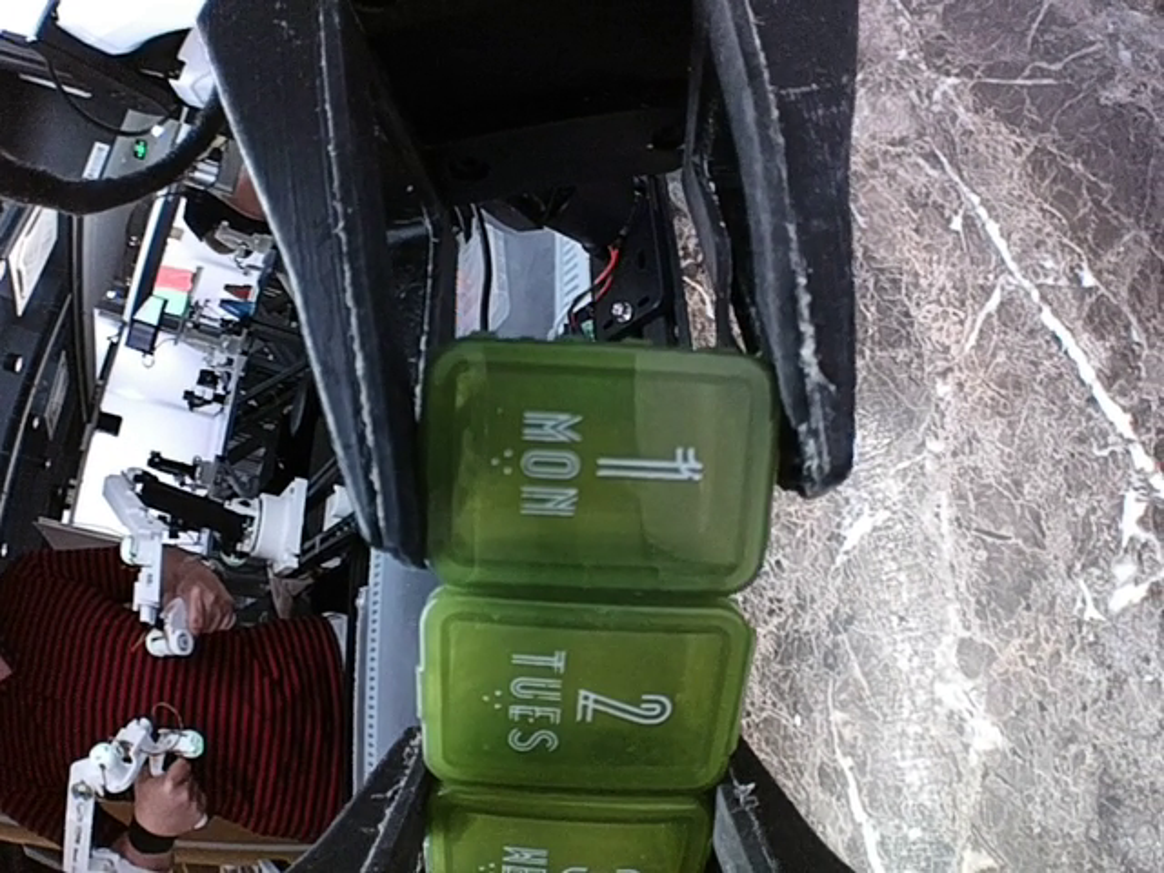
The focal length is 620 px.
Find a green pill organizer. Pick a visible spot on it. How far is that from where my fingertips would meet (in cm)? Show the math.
Where the fingertips would meet: at (567, 754), depth: about 9.4 cm
Green pill organizer: at (604, 468), depth: about 6.7 cm
Ahead = object depth - fingertip depth = 6.7 - 9.4 = -2.7 cm
Right of the fingertips: about 0.4 cm
Down from the fingertips: about -4.9 cm
Distance = sqrt(ahead^2 + right^2 + down^2) = sqrt((-2.7)^2 + 0.4^2 + (-4.9)^2) = 5.6 cm
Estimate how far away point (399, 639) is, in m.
0.599
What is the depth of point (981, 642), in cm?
19.6
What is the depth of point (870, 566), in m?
0.246
